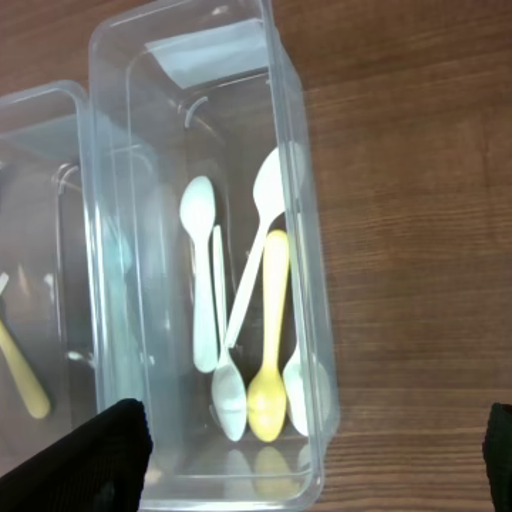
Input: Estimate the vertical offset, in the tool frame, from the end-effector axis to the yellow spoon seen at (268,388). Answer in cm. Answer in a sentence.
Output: The up/down offset of the yellow spoon seen at (268,388) from the tool axis, in the tool frame, is 16.3 centimetres down.
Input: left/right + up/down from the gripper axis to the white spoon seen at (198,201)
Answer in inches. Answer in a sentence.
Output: To line the gripper up with the white spoon seen at (198,201) in its own frame, it should move 3.9 inches to the left and 1.8 inches down.
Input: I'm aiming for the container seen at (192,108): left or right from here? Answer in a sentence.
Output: Compared with the jaws, the container seen at (192,108) is off to the left.
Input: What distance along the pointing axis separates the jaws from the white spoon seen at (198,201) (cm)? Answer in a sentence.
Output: In the pointing direction, the distance still to close between the jaws and the white spoon seen at (198,201) is 28.9 centimetres.
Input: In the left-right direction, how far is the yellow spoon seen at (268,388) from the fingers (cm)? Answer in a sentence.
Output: With respect to the gripper tips, the lateral displacement of the yellow spoon seen at (268,388) is 3.7 centimetres to the left.
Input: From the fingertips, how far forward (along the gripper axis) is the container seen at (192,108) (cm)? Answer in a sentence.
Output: The approach-axis offset between the TCP and the container seen at (192,108) is 34.0 centimetres.
